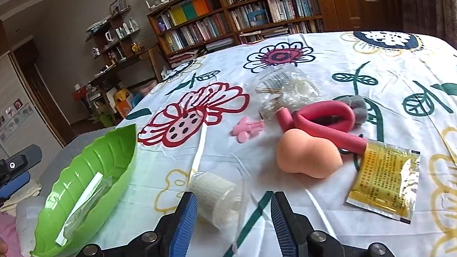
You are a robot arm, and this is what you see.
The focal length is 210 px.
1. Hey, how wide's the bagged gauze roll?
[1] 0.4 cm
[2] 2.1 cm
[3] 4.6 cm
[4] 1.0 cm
[3] 4.6 cm
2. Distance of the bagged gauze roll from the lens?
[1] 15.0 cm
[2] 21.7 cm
[1] 15.0 cm
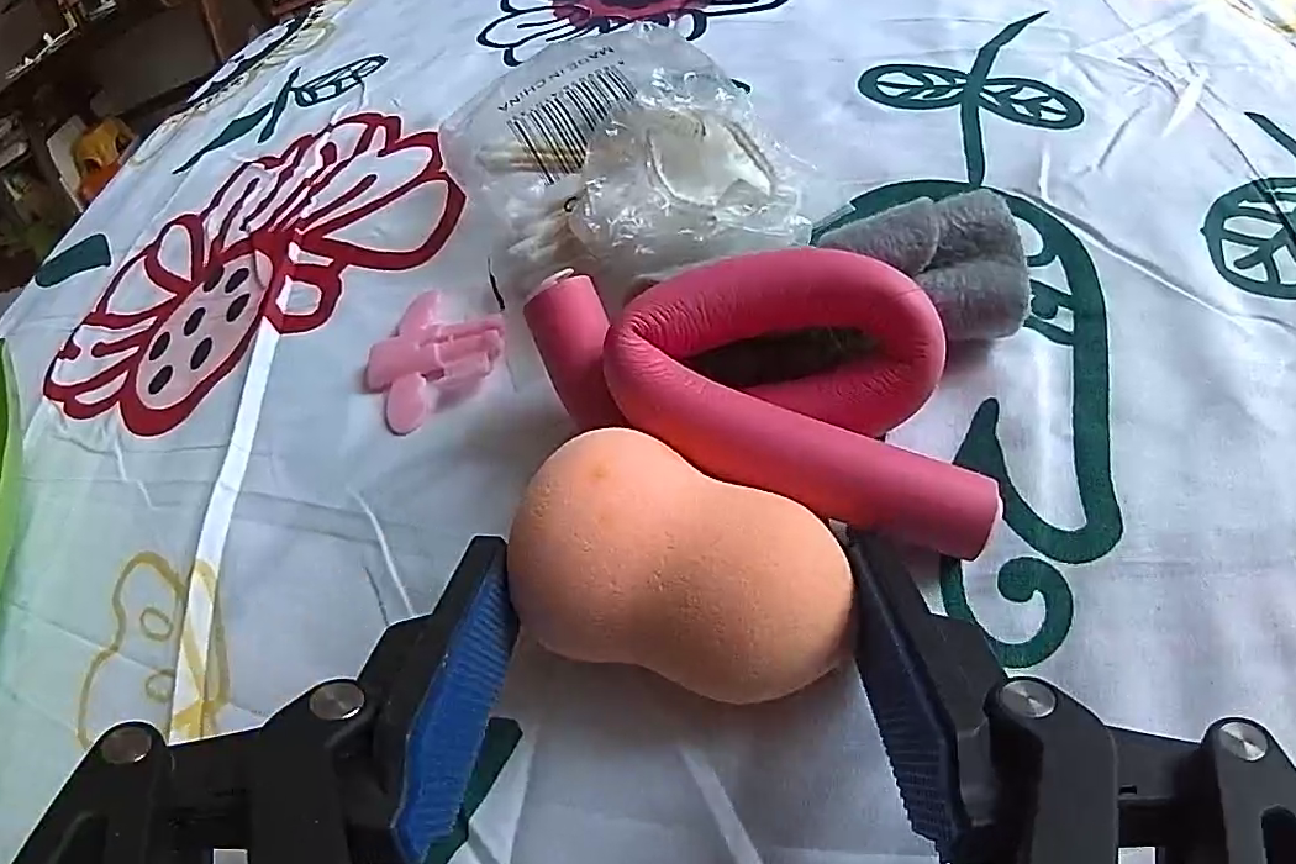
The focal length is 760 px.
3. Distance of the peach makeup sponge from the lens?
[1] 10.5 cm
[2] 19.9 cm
[1] 10.5 cm
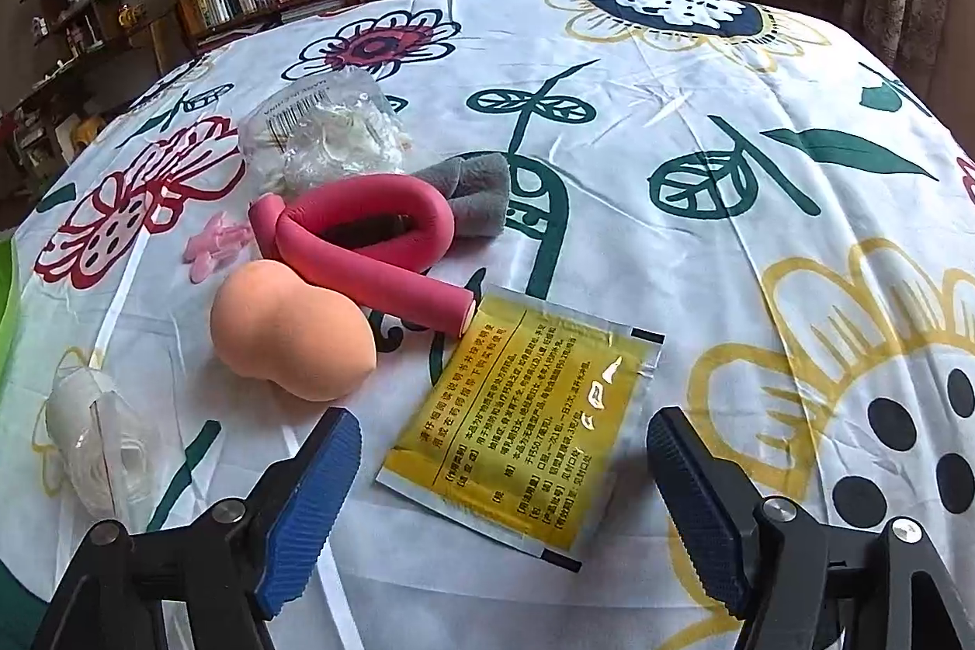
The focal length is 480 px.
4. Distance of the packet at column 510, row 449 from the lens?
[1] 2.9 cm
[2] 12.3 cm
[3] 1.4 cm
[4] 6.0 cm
[2] 12.3 cm
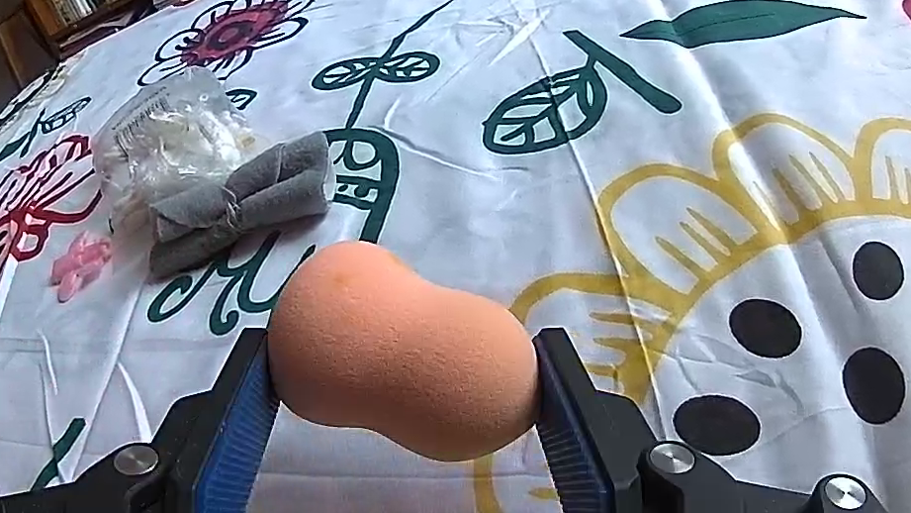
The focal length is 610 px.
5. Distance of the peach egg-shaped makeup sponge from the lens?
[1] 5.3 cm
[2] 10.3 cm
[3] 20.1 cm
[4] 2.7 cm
[2] 10.3 cm
